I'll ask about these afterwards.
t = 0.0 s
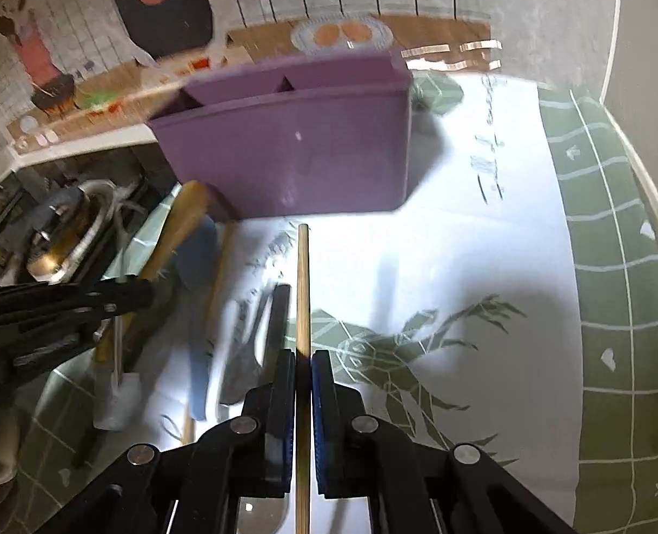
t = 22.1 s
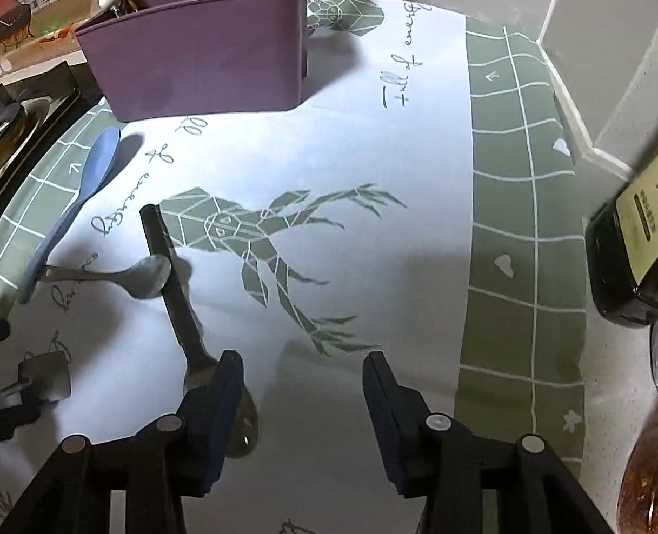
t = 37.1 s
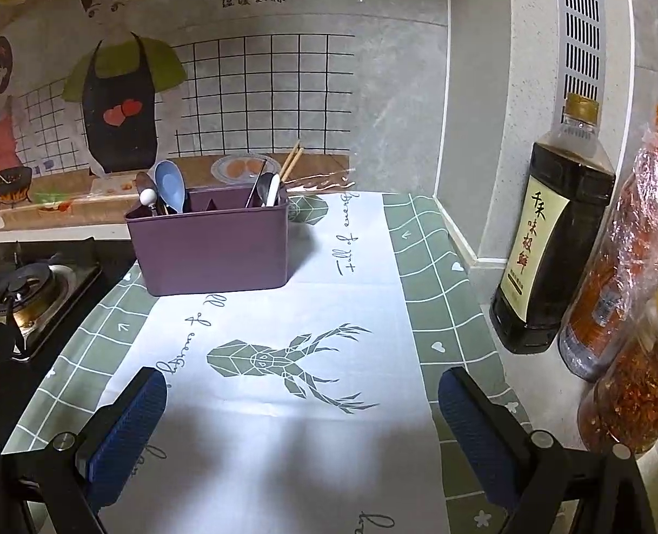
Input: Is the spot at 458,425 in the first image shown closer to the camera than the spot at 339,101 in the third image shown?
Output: Yes
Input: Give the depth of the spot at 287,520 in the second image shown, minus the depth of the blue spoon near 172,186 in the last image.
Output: -247 millimetres
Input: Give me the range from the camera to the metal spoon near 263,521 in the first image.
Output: 137 millimetres
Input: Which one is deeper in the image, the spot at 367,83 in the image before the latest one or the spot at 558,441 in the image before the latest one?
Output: The spot at 367,83 in the image before the latest one
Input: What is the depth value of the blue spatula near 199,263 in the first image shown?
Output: 243 millimetres
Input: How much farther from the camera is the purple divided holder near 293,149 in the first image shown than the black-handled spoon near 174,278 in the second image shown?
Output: 37 millimetres
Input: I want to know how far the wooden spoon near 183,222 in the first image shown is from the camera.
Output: 208 millimetres
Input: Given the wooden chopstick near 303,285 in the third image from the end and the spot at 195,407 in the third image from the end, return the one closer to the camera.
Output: The wooden chopstick near 303,285 in the third image from the end
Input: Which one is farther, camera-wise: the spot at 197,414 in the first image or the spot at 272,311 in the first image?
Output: The spot at 272,311 in the first image
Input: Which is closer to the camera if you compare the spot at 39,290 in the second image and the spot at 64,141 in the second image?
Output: The spot at 39,290 in the second image
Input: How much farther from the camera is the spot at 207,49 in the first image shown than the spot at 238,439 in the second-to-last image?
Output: 213 millimetres
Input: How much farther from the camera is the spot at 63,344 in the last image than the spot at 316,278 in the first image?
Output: 49 millimetres
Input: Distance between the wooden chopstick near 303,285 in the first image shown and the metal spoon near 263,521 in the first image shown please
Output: 131 millimetres
